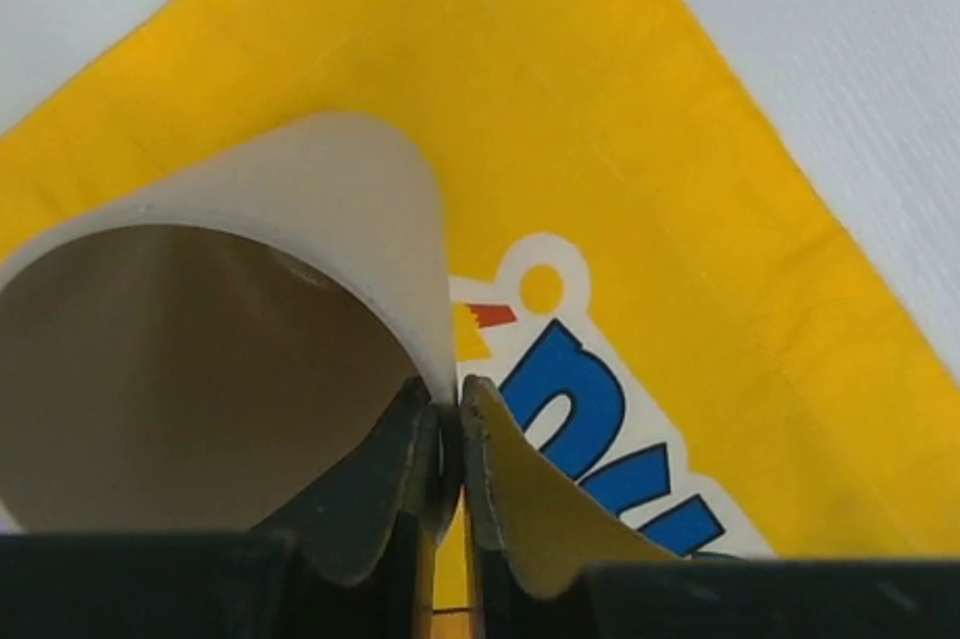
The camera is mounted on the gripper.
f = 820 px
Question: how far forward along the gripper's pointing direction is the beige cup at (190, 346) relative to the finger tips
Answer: around 0.037m

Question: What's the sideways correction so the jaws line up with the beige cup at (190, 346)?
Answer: 0.064m to the left

